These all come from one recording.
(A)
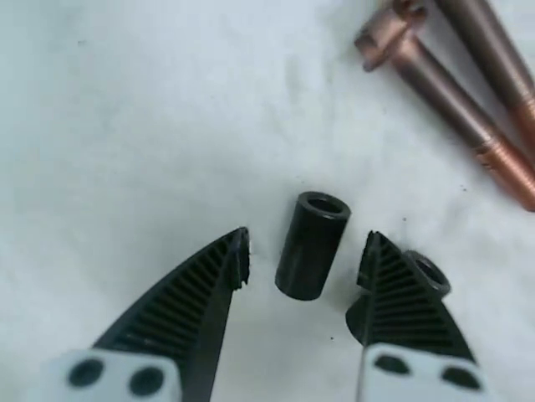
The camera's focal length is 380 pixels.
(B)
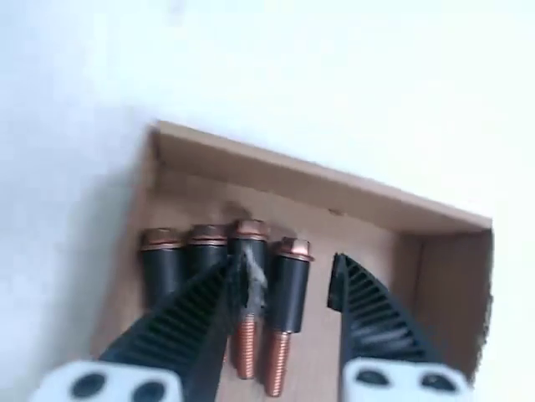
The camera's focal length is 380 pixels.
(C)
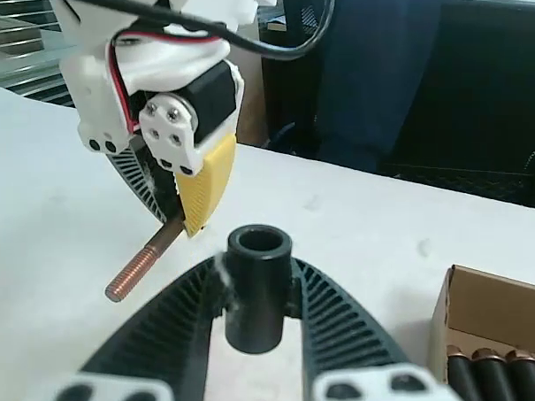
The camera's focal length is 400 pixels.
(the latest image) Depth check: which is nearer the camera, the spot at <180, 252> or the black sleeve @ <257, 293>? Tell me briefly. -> Closer: the black sleeve @ <257, 293>
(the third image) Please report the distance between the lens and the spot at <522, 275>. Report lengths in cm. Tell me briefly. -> 32 cm, roughly.
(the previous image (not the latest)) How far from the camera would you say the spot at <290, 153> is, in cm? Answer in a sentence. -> The spot at <290, 153> sits about 19 cm away.
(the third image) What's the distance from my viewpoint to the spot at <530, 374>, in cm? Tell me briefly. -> Roughly 23 cm.
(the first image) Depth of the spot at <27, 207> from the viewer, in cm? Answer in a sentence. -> The spot at <27, 207> sits about 18 cm away.
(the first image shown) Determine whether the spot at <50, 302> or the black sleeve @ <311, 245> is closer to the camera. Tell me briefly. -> Looks like the black sleeve @ <311, 245>.
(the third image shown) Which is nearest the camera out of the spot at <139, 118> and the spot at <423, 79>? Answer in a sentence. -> The spot at <139, 118> is nearer the lens.
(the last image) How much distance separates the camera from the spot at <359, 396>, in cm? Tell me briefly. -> Somewhere near 7 cm.
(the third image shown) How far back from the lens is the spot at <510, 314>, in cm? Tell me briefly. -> Maybe 26 cm.
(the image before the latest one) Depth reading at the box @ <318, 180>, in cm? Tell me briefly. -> Maybe 15 cm.
